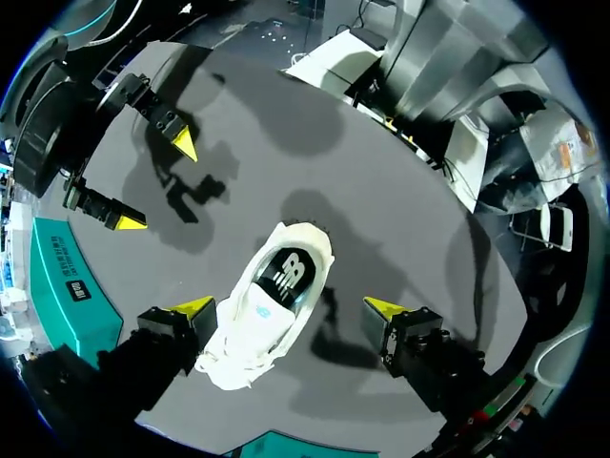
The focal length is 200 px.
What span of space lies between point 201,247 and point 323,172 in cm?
22.4

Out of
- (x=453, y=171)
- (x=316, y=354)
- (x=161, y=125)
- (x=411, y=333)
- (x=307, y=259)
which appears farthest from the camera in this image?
(x=453, y=171)

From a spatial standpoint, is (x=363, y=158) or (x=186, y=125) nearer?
(x=186, y=125)

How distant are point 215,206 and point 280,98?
221 millimetres

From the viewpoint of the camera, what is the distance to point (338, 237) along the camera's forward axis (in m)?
0.294

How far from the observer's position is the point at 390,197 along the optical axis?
29.8 centimetres

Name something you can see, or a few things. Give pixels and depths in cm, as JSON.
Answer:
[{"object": "black insole", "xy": [287, 272], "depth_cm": 25.3}]

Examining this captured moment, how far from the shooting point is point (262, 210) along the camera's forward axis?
296 millimetres

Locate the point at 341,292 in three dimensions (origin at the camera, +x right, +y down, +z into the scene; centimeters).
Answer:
(6.8, 9.8, 28.8)

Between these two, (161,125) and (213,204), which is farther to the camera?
(213,204)

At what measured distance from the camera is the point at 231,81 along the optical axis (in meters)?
0.313

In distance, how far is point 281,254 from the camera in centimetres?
25.5

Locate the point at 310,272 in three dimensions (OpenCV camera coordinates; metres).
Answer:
(0.016, 0.056, 0.244)

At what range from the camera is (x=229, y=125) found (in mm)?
306

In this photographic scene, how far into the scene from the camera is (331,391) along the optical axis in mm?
275

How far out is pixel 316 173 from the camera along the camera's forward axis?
0.300 m

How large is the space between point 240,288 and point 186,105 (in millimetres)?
368

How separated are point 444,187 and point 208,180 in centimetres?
42.1
